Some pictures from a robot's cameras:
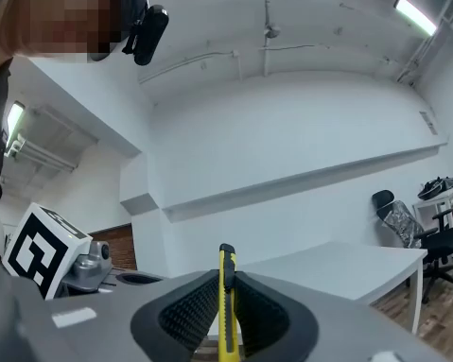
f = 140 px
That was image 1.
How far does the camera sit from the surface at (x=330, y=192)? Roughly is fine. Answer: 1.3 m or so.
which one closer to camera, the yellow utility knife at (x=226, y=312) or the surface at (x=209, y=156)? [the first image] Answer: The yellow utility knife at (x=226, y=312), it seems.
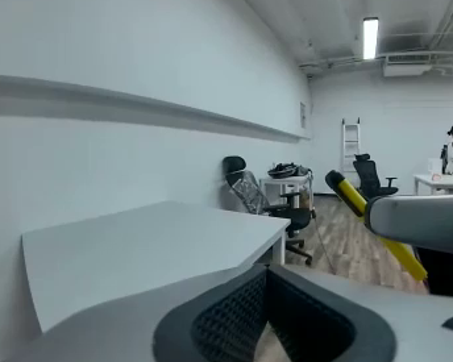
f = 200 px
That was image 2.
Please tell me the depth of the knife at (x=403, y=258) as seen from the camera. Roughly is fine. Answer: That's 0.1 m.
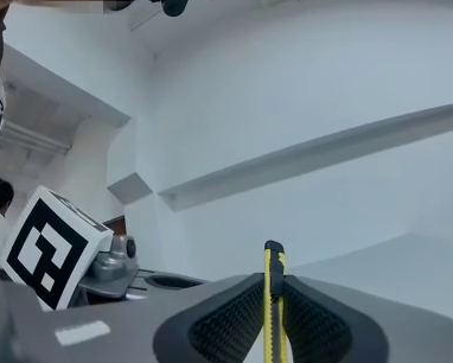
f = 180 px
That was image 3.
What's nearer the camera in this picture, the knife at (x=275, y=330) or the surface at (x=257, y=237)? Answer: The knife at (x=275, y=330) is the nearer one.
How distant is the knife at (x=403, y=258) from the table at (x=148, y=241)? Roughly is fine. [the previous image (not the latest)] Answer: I'd say 0.9 m.
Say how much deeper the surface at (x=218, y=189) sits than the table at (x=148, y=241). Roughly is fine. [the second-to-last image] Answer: The gap is 1.2 m.
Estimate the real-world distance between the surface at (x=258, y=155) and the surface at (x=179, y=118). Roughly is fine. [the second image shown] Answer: About 1.4 m apart.
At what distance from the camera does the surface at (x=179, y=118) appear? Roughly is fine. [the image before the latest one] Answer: I'd say 1.7 m.
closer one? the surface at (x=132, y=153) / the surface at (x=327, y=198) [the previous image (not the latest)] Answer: The surface at (x=132, y=153) is closer.
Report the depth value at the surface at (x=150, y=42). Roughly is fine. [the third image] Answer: I'd say 1.8 m.
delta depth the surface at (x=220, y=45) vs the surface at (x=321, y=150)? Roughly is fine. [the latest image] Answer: Around 0.4 m deeper.
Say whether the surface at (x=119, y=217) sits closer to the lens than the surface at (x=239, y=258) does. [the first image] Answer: nope
